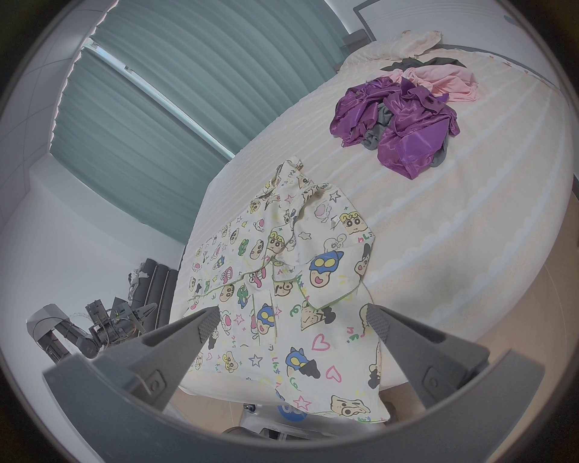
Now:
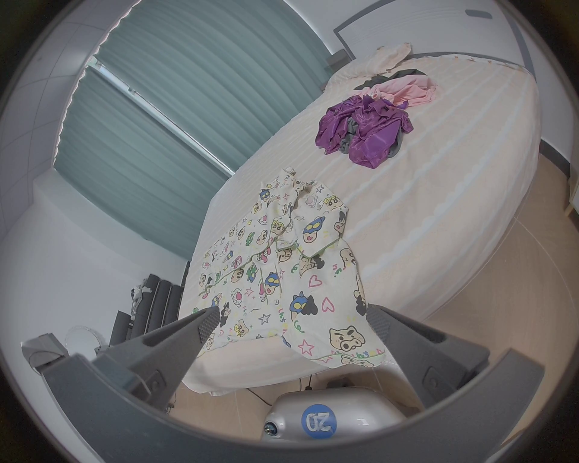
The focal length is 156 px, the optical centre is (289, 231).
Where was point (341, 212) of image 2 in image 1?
[366, 244]
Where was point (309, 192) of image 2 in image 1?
[319, 197]
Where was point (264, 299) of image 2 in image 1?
[255, 336]
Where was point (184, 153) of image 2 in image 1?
[182, 134]
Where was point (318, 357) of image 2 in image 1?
[314, 412]
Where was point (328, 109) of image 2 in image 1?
[349, 90]
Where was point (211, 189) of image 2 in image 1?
[210, 172]
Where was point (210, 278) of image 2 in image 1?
[199, 286]
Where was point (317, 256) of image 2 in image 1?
[328, 307]
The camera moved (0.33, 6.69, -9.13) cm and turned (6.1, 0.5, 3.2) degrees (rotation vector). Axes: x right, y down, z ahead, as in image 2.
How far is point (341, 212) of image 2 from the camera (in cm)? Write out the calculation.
Same point in image 1: (366, 244)
Lens distortion: small
Corrected for the turn = (366, 244) rotated by (-6.1, -0.5, -3.2) degrees = (366, 256)
Shift in y = 256 − 212 = 44 px
Pixels from centre = 256 − 231 = 25 px
Depth = (focal length × move down − pixels from centre × move ahead) ÷ shift = (156 × 6.69 − 25 × (-9.13)) ÷ 44 = (1043.64 − (-228.25)) ÷ 44 = 1271.89 ÷ 44 = 28.9 cm
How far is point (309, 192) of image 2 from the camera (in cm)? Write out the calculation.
Same point in image 1: (319, 197)
Lens distortion: small
Corrected for the turn = (319, 197) rotated by (-6.1, -0.5, -3.2) degrees = (316, 213)
Shift in y = 213 − 192 = 21 px
Pixels from centre = 213 − 231 = -18 px
Depth = (focal length × move down − pixels from centre × move ahead) ÷ shift = (156 × 6.69 − (-18) × (-9.13)) ÷ 21 = (1043.64 − 164.34) ÷ 21 = 879.3 ÷ 21 = 41.9 cm
